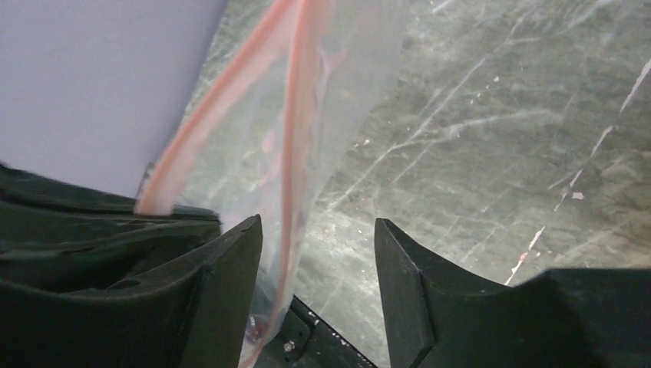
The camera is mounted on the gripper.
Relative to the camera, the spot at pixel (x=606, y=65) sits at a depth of 11.0 in.
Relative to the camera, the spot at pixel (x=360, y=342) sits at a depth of 14.7 in.
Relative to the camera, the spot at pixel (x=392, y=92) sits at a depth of 14.5 in.
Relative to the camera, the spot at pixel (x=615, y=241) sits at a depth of 10.7 in.
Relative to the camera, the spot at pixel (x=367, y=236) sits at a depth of 14.8 in.
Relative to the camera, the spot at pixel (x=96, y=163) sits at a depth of 19.9 in.
